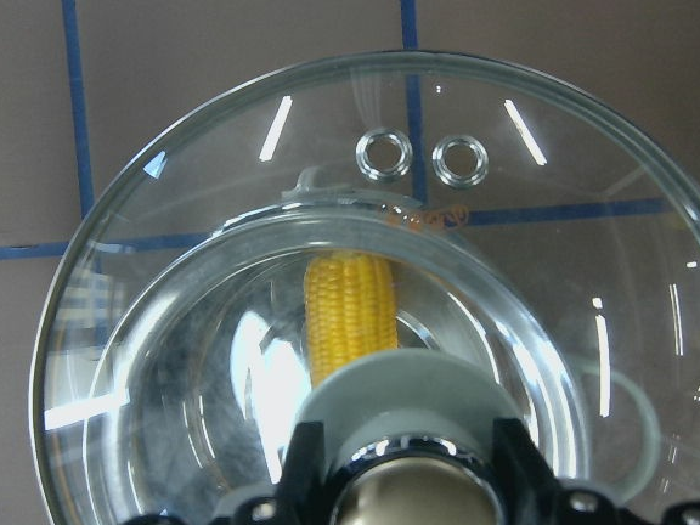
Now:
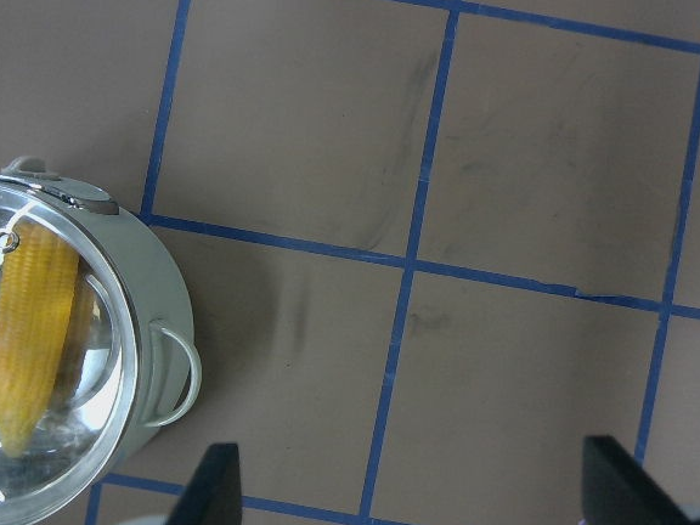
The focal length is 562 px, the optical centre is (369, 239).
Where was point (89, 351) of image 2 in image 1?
hidden
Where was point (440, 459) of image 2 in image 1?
out of view
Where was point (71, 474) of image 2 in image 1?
out of view
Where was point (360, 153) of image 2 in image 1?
[684, 69]
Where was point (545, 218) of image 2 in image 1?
out of view
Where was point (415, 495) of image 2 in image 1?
out of view
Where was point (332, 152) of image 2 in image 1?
[646, 77]
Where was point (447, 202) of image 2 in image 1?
out of view
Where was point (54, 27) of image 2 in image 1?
[245, 10]
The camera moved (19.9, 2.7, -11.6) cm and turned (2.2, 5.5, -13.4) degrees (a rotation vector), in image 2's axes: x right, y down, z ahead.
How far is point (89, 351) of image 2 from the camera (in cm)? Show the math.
Same point in image 1: hidden, so can't triangulate
Estimated depth ≈ 46.1 cm
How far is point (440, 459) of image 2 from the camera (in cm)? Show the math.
Same point in image 1: out of view, so can't triangulate
Estimated depth ≈ 50.9 cm
